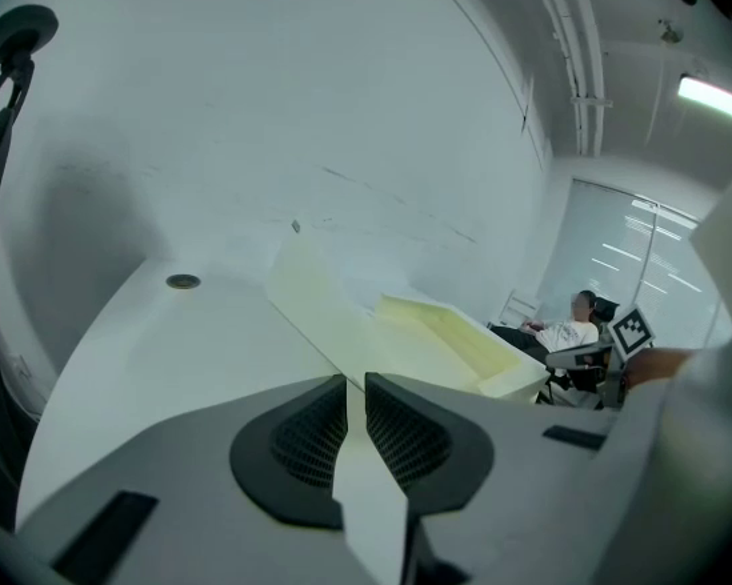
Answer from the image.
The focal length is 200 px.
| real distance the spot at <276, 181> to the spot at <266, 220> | 0.100 metres |
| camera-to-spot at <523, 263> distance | 2.083 metres |
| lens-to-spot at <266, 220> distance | 0.451 metres |
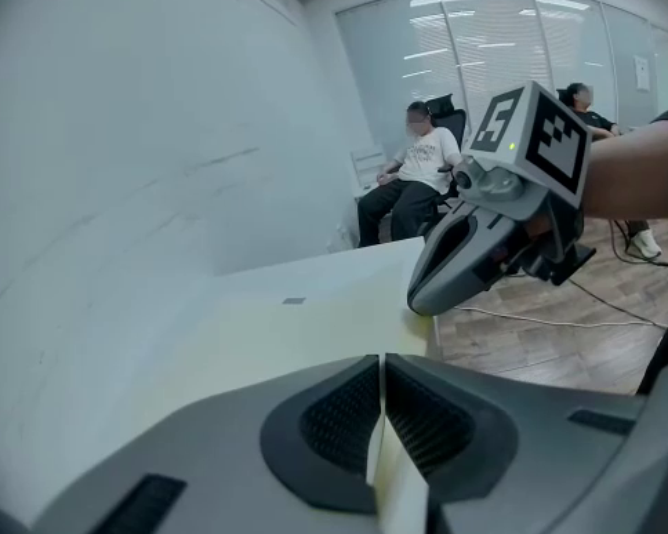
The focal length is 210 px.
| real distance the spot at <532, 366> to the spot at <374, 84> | 2.636 metres |
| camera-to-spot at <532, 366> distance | 0.605 metres |
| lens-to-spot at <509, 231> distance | 0.101 metres |
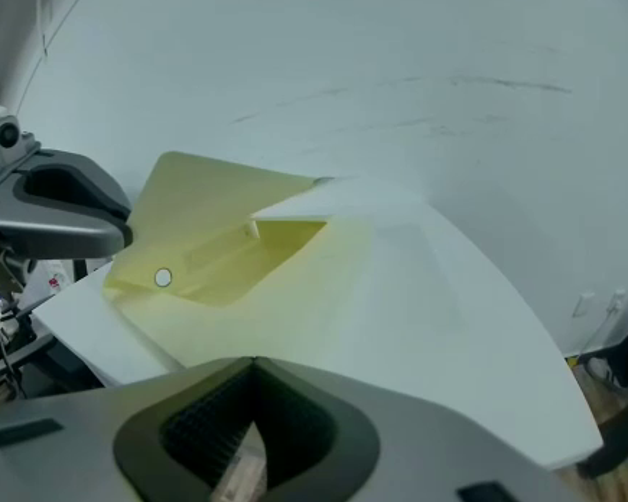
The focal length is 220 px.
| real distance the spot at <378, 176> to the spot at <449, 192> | 0.199 metres |
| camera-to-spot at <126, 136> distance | 0.633 metres |
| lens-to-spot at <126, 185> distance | 0.735 metres |
